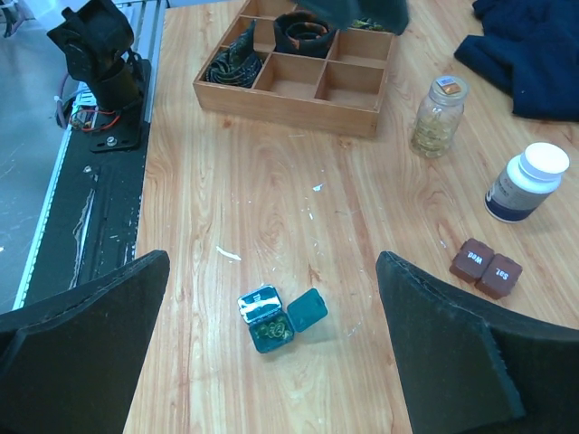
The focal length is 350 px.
Operator: Depth to the case located at 272,324, please. Tell me briefly.
Robot: Somewhere near 0.339 meters.
Operator: distance from point 501,269 to the case located at 272,324? Tell me briefly.
Robot: The distance is about 0.234 meters.
Operator: How far is point 157,71 from point 47,344? Tell me briefly.
Robot: Just about 0.601 meters.
Operator: camera distance: point 47,344 less than point 164,235?
Robot: yes
